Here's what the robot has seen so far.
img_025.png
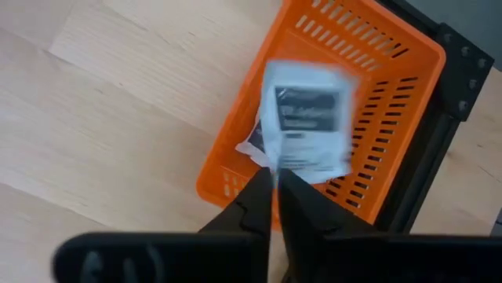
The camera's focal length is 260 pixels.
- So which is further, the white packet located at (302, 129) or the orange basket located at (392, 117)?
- the orange basket
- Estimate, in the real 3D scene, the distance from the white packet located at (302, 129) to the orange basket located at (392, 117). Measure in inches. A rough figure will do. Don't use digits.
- four inches
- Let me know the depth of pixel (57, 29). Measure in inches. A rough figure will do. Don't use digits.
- seven inches
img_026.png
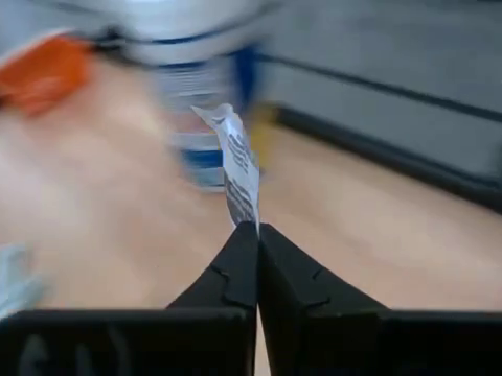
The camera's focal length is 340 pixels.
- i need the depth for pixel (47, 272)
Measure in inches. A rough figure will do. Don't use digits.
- thirteen inches
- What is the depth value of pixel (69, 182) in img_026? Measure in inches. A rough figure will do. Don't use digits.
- seventeen inches
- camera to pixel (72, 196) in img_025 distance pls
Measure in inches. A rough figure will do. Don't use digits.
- seven inches
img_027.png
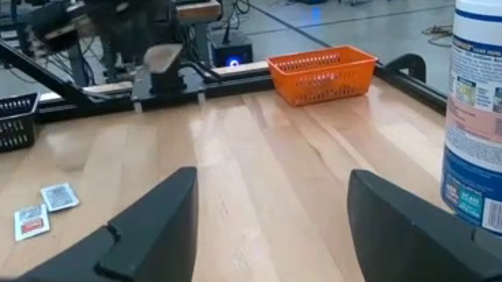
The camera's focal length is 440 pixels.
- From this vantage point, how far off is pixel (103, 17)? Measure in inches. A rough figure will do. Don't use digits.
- seventeen inches
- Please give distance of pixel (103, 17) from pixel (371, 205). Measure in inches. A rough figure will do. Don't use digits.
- sixteen inches
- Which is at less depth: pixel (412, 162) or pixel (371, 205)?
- pixel (371, 205)
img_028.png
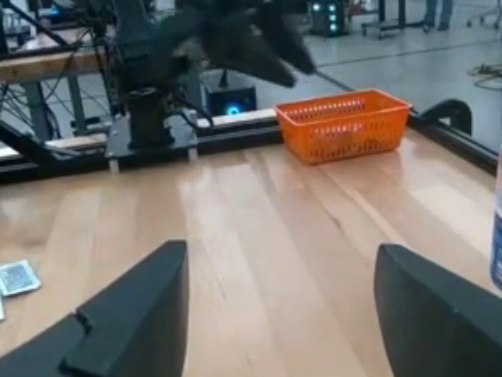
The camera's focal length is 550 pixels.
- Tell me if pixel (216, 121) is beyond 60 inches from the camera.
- no
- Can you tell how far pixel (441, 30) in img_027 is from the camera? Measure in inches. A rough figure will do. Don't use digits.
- one hundred twenty-five inches
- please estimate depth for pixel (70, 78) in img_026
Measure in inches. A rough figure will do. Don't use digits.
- twenty-four inches
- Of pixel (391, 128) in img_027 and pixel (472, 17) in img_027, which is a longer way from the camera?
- pixel (391, 128) in img_027
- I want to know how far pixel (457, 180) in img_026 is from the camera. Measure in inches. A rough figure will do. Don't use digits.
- thirteen inches
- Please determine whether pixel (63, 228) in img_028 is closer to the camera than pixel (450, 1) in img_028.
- yes
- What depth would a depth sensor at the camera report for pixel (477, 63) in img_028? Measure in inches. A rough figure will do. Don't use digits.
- one hundred thirty inches
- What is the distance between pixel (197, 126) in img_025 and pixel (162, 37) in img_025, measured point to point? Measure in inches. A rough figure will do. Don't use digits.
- three inches
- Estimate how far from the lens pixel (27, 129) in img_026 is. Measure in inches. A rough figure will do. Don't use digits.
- twenty-one inches
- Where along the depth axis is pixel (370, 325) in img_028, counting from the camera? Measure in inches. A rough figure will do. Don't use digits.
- fifteen inches
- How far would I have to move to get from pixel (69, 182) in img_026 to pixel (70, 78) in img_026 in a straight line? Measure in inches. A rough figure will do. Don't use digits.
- eleven inches
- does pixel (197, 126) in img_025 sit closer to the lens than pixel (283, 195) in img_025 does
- no
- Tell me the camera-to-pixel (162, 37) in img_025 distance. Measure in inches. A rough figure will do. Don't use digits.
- eight inches
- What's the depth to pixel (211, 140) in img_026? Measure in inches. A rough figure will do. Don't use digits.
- thirteen inches
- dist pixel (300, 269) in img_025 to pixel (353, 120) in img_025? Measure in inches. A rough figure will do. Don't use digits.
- six inches
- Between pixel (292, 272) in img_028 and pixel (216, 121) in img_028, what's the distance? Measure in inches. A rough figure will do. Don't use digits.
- sixteen inches
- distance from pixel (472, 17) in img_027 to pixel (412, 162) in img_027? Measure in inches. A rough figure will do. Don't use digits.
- eight inches
